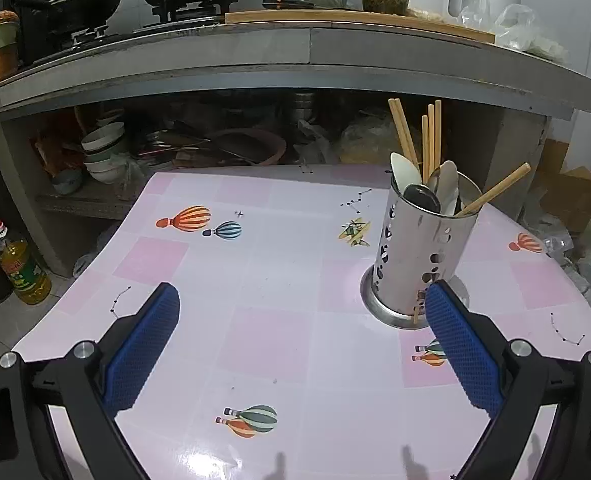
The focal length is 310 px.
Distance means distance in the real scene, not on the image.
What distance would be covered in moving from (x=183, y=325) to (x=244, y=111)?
0.709 m

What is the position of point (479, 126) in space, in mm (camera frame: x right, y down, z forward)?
(408, -240, 563)

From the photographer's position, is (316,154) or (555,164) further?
(555,164)

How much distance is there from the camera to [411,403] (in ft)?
0.891

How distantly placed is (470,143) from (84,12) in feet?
3.514

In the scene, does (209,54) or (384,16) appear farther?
(209,54)

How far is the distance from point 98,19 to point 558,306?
1.239m

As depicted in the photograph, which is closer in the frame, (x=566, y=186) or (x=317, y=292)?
(x=317, y=292)

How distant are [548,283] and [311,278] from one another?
0.377 meters

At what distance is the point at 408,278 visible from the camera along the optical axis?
1.010 ft

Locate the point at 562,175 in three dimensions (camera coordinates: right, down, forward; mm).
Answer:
(827, -166, 677)

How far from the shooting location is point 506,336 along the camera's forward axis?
31.4 centimetres

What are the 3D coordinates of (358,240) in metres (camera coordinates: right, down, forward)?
(0.095, 0.002, 0.464)

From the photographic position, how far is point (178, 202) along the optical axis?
0.524 metres

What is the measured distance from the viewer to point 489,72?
14.53 inches

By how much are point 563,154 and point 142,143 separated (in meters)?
1.623

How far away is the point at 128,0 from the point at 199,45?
779 mm

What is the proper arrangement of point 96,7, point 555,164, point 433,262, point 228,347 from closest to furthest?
point 433,262 → point 228,347 → point 96,7 → point 555,164

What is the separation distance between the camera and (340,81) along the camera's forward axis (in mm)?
455

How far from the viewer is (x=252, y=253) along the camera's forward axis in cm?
44.6

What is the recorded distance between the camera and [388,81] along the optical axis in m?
0.439

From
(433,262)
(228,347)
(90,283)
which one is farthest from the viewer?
(90,283)

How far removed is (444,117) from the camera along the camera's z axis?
765mm
